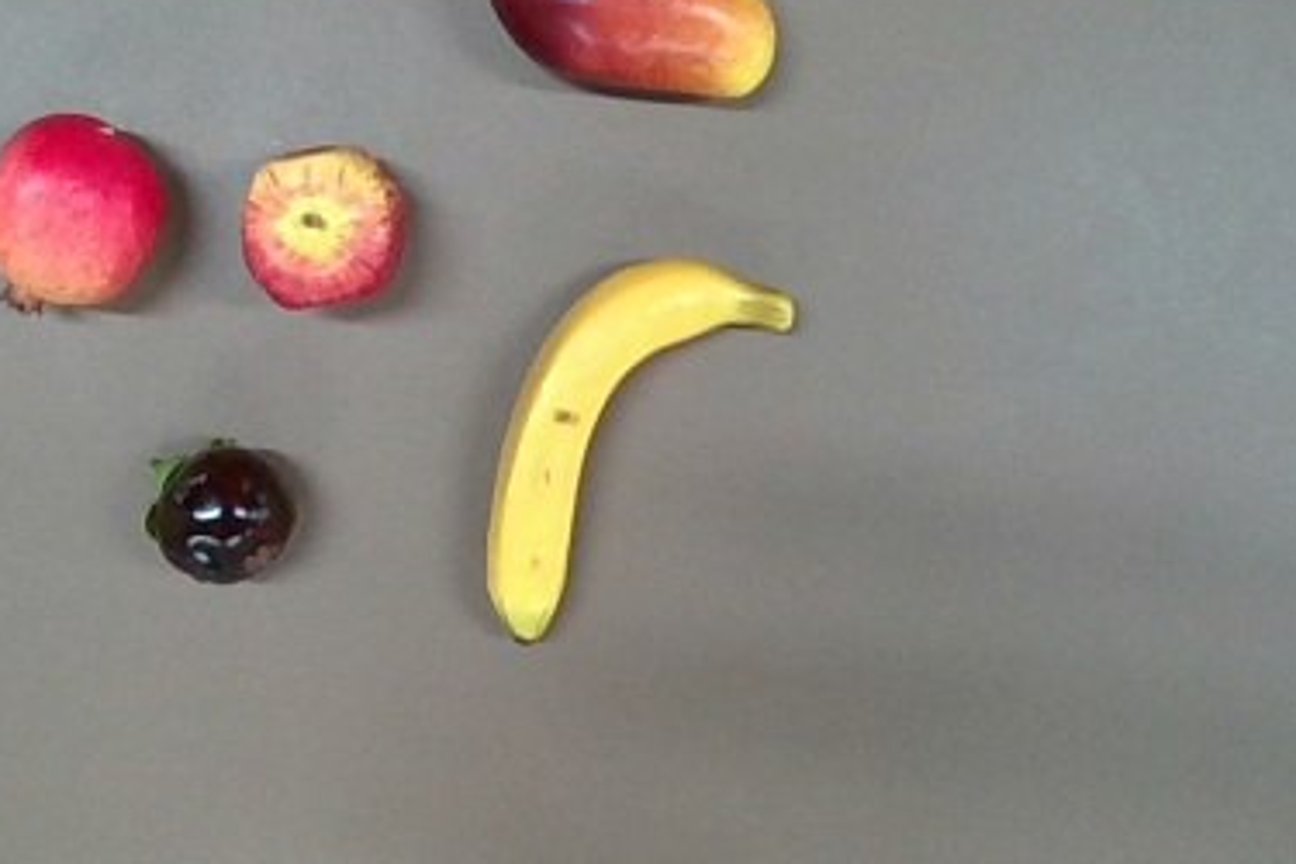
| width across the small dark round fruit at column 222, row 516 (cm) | 6.1 |
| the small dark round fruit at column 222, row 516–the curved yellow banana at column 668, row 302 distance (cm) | 21.1 |
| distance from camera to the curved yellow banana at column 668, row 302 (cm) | 57.0 |
